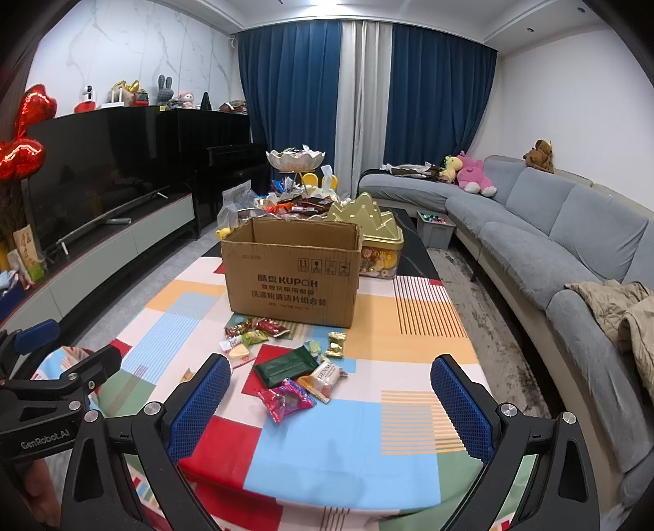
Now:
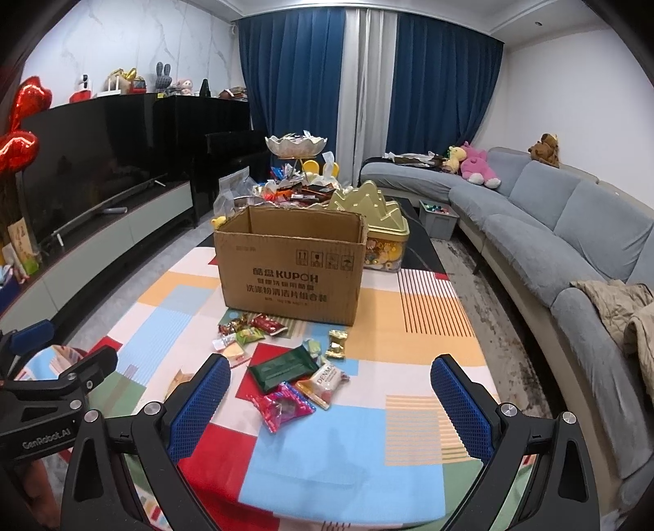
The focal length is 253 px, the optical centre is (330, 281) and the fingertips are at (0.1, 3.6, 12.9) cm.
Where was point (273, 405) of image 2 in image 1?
[277, 397]
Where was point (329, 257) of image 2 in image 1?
[327, 264]
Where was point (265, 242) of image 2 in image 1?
[269, 251]
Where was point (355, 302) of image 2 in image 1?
[352, 305]
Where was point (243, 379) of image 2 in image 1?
[249, 376]
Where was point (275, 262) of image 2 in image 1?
[278, 269]
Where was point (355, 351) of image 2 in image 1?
[353, 351]
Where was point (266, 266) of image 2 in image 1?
[270, 273]
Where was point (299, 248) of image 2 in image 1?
[300, 256]
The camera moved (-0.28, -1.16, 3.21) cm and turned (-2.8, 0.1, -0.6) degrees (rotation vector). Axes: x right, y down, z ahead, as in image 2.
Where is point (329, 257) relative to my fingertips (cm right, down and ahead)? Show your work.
In image 1: (327, 264)
Lens distortion: small
Corrected for the turn = (327, 264) rotated by (2.8, -0.1, 0.6) degrees = (327, 251)
Shift in y = 251 - 257 = -6 px, too small to triangulate
Depth by eye ≈ 34.7 cm
Right of the camera = (x - centre x) × depth / focal length = (329 - 330) × 34.7 / 253 = -0.1 cm
Down from the camera = (y - centre y) × depth / focal length = (257 - 281) × 34.7 / 253 = -3.3 cm
From the fingertips = (right, down, depth) - fingertips = (-0.1, -3.3, 34.7) - (0.1, 3.6, 12.9) = (-0.2, -6.9, 21.8) cm
Between the fingers? no
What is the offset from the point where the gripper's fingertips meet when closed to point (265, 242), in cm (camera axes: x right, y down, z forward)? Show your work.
In image 1: (269, 251)
Lens distortion: small
Corrected for the turn = (269, 251) rotated by (2.8, -0.1, 0.6) degrees = (268, 238)
Shift in y = 238 - 242 = -4 px, too small to triangulate
Depth by eye ≈ 34.8 cm
Right of the camera ≈ -9.2 cm
Down from the camera ≈ -5.5 cm
From the fingertips = (right, down, depth) - fingertips = (-9.2, -5.5, 34.8) - (0.1, 3.6, 12.9) = (-9.3, -9.1, 21.9) cm
Between the fingers? no
